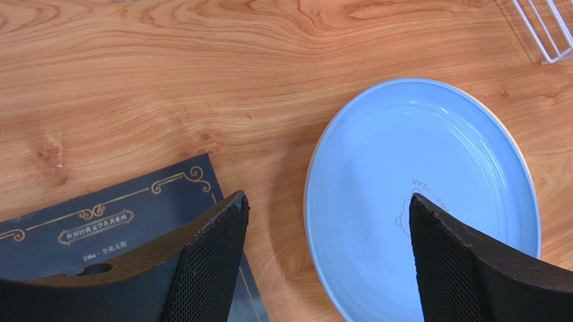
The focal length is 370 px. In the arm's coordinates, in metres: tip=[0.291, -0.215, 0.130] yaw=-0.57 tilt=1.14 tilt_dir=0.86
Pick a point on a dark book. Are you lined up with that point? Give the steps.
Dark book: pixel (77, 233)
Spot straight below the gripper: (275, 220)
Gap right in the image ≈ -0.115 m
Gap up in the image ≈ -0.013 m
Image right, in the arm's axes = (cos(yaw), sin(yaw)) = (cos(-0.57), sin(-0.57)) = (0.842, -0.540)
Image up, in the arm's axes = (-sin(yaw), cos(yaw)) = (0.540, 0.842)
Move = gap right × image right + gap up × image up = -0.115 × (0.842, -0.540) + (-0.013) × (0.540, 0.842) = (-0.104, 0.051) m
Goal = tip + move = (0.291, -0.215) + (-0.104, 0.051) = (0.187, -0.164) m
Distance to move = √((-0.104)² + 0.051²) = 0.116 m
Lined up (within 0.02 m)? 0.116 ≥ 0.02, so no
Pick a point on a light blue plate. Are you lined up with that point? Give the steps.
Light blue plate: pixel (414, 139)
Spot straight below the gripper: (275, 220)
Gap right in the image ≈ 0.105 m
Gap up in the image ≈ 0.066 m
Image right, in the arm's axes = (cos(yaw), sin(yaw)) = (cos(-0.57), sin(-0.57)) = (0.842, -0.540)
Image up, in the arm's axes = (-sin(yaw), cos(yaw)) = (0.540, 0.842)
Move = gap right × image right + gap up × image up = 0.105 × (0.842, -0.540) + 0.066 × (0.540, 0.842) = (0.124, -0.001) m
Goal = tip + move = (0.291, -0.215) + (0.124, -0.001) = (0.415, -0.216) m
Distance to move = √(0.124² + (-0.001)²) = 0.124 m
Lined up (within 0.02 m)? 0.124 ≥ 0.02, so no
